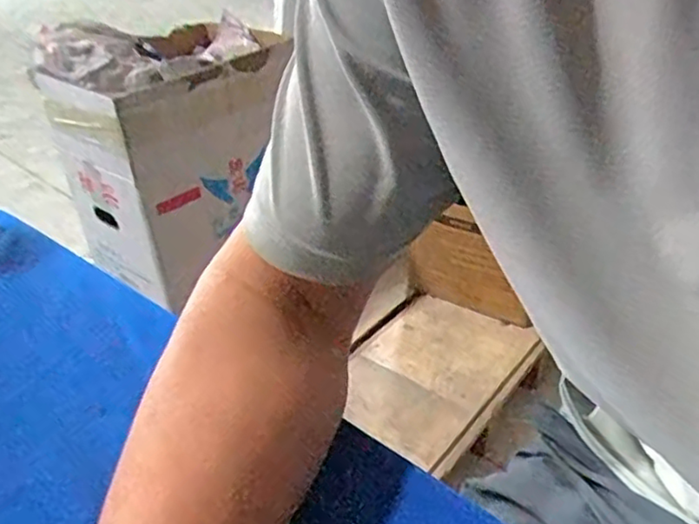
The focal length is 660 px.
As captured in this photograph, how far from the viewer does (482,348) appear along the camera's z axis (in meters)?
1.289

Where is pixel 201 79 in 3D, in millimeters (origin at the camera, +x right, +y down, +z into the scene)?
(-250, -307, 1108)

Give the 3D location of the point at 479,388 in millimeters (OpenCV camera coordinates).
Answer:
(236, 230, 1199)

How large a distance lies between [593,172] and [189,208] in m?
0.962

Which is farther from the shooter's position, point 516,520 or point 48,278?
point 48,278

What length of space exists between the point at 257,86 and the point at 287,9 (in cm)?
40.0

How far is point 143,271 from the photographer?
51.25 inches

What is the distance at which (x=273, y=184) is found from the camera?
312 millimetres

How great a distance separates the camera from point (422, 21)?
0.249 m

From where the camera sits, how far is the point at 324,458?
316 mm

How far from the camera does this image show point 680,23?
0.210m

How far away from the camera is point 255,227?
0.329 meters

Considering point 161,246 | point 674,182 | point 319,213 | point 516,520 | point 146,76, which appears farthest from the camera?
point 146,76

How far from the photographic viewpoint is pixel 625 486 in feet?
1.258

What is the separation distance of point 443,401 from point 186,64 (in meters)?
0.820

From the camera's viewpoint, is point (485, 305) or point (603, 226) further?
point (485, 305)

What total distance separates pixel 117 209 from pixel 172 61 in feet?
1.053

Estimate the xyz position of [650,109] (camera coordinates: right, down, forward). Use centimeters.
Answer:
(10.6, -5.4, 23.3)

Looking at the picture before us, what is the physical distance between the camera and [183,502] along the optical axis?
0.251m

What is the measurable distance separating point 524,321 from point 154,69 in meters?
0.882

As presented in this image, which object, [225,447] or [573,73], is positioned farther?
[225,447]

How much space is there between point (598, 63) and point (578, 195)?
49mm

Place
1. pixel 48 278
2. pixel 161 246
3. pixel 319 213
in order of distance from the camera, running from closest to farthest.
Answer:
1. pixel 319 213
2. pixel 48 278
3. pixel 161 246
